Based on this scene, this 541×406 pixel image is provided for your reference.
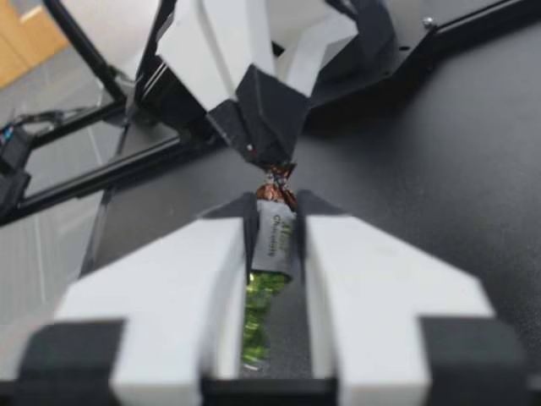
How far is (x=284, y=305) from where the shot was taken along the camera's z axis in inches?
16.31

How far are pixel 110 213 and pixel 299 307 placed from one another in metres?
0.310

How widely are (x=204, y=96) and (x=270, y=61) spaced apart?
0.023m

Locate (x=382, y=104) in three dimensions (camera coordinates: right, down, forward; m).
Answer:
(0.116, -0.108, 0.547)

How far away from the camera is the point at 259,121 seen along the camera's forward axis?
0.458ft

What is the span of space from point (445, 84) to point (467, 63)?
3.5 cm

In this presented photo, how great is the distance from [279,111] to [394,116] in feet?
1.324

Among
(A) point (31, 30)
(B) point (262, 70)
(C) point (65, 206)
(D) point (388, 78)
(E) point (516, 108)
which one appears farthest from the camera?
(A) point (31, 30)

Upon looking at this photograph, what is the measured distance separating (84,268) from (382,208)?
12.77 inches

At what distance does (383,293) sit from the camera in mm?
68

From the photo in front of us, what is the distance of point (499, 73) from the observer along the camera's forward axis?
503 mm

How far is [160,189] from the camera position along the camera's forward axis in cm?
61.2

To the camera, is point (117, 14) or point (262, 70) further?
point (117, 14)

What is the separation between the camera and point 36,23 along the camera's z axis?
341.5cm

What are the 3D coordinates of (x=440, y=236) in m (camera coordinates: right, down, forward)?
(0.128, 0.019, 0.397)

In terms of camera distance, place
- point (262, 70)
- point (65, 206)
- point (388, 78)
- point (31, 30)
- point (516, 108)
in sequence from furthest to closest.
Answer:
point (31, 30) → point (65, 206) → point (388, 78) → point (516, 108) → point (262, 70)

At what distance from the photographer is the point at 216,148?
2.040 feet

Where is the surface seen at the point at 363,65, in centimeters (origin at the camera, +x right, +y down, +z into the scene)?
(10.0, -15.3, 56.8)

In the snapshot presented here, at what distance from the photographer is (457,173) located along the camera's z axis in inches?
17.11

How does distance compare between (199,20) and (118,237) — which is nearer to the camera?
(199,20)

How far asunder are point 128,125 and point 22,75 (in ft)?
10.739

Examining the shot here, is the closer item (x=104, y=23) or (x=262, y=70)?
(x=262, y=70)

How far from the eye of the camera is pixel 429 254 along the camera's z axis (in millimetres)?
391
